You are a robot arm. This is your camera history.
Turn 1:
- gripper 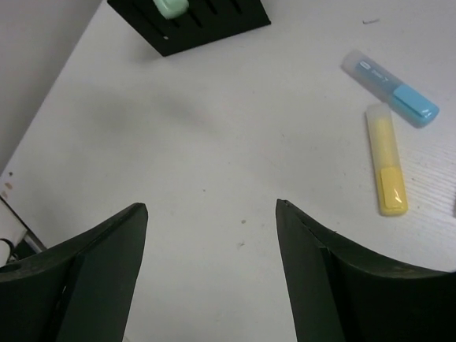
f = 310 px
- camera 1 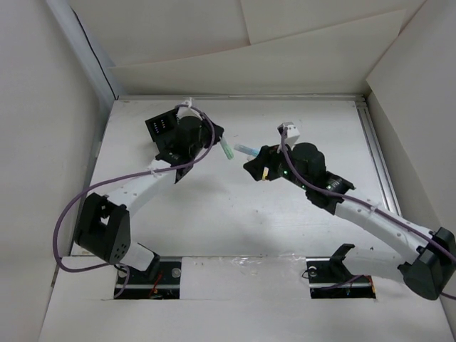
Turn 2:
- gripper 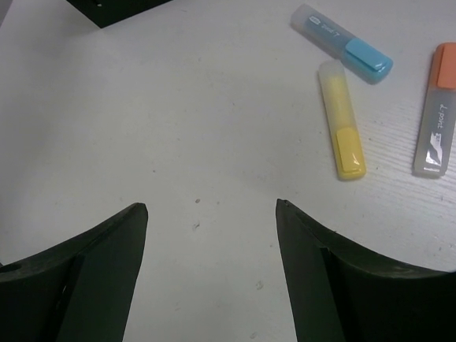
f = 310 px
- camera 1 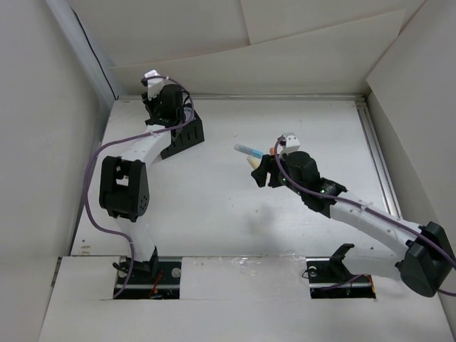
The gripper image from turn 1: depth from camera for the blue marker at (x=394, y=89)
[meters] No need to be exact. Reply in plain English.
That's 0.32 m.
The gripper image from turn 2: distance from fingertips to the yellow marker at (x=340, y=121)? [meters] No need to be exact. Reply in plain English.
approx 0.19 m
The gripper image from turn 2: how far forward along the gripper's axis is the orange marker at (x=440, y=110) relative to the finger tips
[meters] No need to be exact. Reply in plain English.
Close to 0.12 m.
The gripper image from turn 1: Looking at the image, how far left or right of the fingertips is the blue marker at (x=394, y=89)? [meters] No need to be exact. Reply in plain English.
Approximately 0.19 m right.
